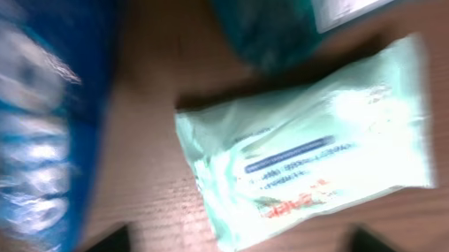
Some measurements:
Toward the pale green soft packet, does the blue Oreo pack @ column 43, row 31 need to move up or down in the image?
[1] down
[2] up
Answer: 1
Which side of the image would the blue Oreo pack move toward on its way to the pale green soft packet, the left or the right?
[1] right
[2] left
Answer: 1
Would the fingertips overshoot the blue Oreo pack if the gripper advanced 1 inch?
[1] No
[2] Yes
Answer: 1
